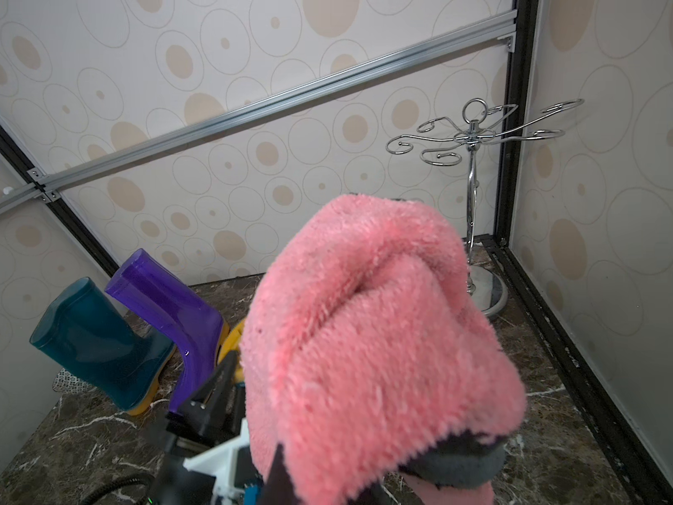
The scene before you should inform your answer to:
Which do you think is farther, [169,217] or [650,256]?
[169,217]

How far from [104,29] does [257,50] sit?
322 millimetres

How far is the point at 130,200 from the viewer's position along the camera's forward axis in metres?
0.783

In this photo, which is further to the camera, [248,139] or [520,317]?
[248,139]

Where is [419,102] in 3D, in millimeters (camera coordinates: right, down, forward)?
(177, -299, 617)

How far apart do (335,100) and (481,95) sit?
302mm

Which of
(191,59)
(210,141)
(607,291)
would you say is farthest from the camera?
(210,141)

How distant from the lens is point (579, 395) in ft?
1.514

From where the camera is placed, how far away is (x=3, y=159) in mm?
683

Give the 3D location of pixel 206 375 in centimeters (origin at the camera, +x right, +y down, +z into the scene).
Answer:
(-28.0, 24.5, 58.6)

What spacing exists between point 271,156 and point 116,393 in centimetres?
59.1

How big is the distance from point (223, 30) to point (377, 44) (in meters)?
0.310

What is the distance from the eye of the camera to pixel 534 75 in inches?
21.52

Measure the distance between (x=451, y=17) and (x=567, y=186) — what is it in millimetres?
350

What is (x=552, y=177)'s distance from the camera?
1.788 feet

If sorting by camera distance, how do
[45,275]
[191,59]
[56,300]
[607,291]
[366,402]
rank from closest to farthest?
[366,402] < [607,291] < [56,300] < [191,59] < [45,275]

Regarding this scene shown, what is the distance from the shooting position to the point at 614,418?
1.484 feet

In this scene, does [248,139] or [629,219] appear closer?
[629,219]

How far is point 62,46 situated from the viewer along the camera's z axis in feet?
1.859

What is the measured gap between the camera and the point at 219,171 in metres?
0.725

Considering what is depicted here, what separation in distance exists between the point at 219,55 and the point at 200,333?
56.4 cm

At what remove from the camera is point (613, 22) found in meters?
0.366

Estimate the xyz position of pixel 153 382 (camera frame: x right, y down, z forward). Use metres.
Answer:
(-0.422, 0.279, 0.621)
